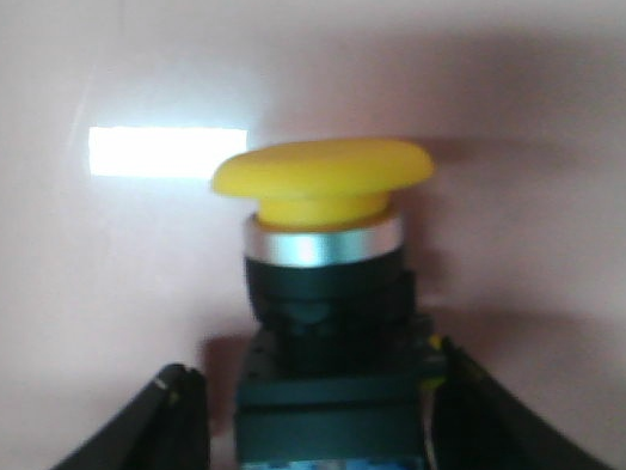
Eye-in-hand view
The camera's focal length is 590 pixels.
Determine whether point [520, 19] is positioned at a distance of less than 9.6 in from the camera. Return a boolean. True
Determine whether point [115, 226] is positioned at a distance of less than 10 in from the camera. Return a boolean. True
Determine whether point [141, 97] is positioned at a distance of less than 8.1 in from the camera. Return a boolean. True
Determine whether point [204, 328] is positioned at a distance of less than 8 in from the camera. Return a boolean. True
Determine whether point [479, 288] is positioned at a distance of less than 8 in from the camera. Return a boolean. True
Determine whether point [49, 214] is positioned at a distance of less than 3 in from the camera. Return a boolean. False
